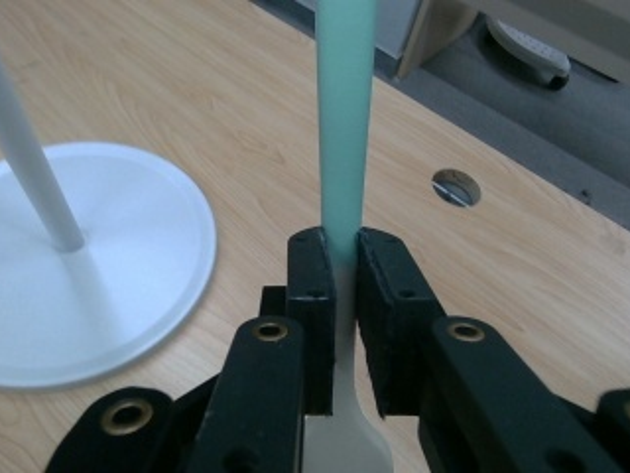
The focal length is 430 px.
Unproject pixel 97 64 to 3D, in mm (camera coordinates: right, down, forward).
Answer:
(-231, -183, 446)

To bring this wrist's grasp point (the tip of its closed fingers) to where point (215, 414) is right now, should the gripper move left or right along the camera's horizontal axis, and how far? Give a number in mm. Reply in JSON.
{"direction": "left", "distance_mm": 18}

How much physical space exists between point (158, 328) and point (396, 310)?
0.242 meters

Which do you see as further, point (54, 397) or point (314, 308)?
point (54, 397)

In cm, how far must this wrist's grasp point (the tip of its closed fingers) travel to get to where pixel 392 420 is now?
21.0

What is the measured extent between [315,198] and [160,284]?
6.11 inches

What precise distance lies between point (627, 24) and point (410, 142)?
1.059 meters

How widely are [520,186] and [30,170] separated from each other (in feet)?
1.388

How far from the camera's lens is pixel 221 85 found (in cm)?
45.7

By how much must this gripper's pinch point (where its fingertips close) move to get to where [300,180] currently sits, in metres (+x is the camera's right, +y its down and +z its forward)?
(-0.020, -0.058, 0.283)

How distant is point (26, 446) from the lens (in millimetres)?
239

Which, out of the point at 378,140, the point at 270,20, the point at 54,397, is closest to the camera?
the point at 54,397

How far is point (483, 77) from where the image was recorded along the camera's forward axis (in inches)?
68.65

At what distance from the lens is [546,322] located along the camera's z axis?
0.348 m

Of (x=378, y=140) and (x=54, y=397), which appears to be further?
(x=378, y=140)

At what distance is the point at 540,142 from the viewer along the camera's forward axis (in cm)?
154.8

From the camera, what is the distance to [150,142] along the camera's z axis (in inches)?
15.47

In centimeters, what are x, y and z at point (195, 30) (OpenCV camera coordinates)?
(-14.4, -24.8, 51.0)

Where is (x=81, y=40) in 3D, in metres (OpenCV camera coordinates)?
(-0.259, -0.218, 0.465)

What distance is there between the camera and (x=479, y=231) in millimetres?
394

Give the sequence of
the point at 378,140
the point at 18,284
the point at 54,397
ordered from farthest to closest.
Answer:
the point at 378,140 > the point at 18,284 > the point at 54,397

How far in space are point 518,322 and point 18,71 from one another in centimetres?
52.2

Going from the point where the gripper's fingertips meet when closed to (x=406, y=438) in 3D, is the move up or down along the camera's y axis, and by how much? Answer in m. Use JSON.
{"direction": "down", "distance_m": 0.124}

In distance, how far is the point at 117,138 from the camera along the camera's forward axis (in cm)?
39.0

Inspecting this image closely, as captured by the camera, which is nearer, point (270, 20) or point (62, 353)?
point (62, 353)

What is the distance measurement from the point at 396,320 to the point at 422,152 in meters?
0.394

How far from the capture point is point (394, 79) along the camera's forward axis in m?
1.624
